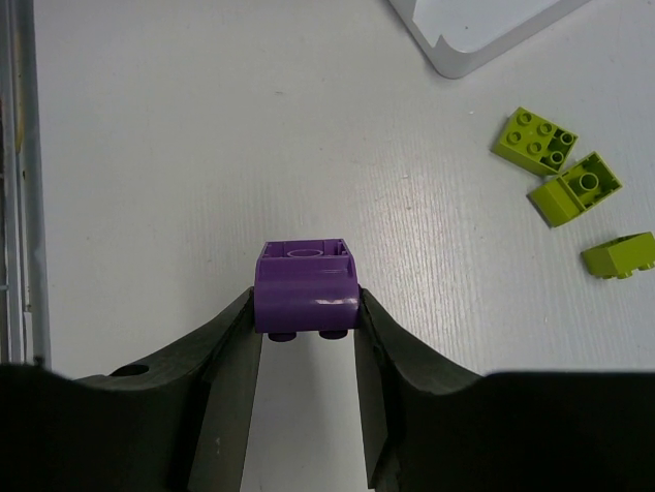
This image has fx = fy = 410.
[request] Which sits further from the lens, pixel (453, 312) or pixel (260, 323)?
[reply] Pixel (453, 312)
[request] Which sits further from the lens, pixel (200, 477) or pixel (462, 136)?
[reply] Pixel (462, 136)
[request] Distance of pixel (200, 477) relative to the lime bricks at (572, 188)? Use centimetres.
[reply] 30.7 centimetres
[request] Depth reading at the lime bricks at (572, 188)? Use centimetres.
[reply] 29.1 centimetres
[request] Along the viewing direction, how far away is pixel (637, 192)? Use centimetres.
[reply] 30.2 centimetres
[request] From where this photo was taken, how far away is pixel (236, 158)? Use centimetres.
[reply] 32.2 centimetres
